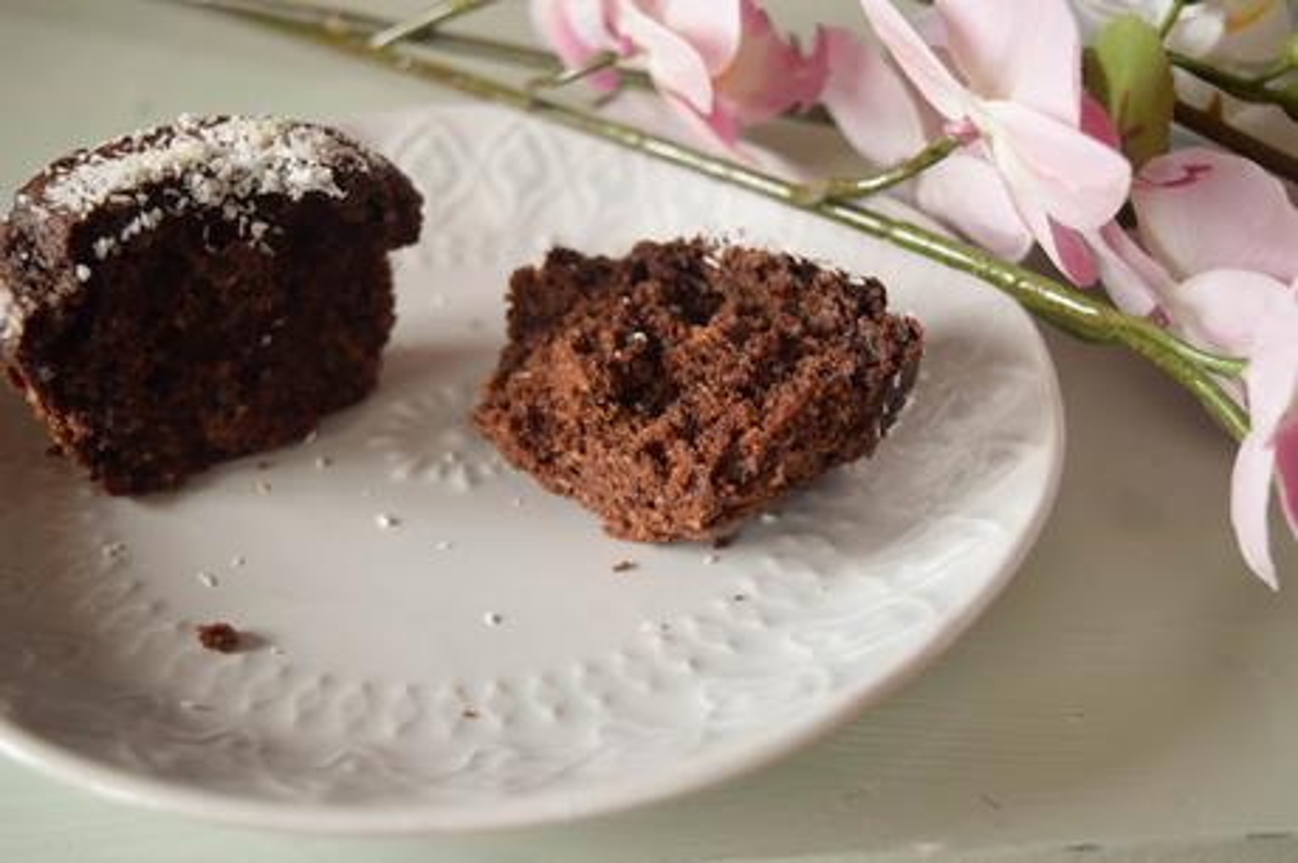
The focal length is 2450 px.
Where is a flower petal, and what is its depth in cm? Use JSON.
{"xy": [1254, 506], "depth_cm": 35.3}
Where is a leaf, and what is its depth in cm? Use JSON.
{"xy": [1132, 86], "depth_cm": 40.1}
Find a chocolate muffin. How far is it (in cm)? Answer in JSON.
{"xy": [692, 382], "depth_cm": 41.0}
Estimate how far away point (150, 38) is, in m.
0.561
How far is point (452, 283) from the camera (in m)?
0.476
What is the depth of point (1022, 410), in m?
0.417
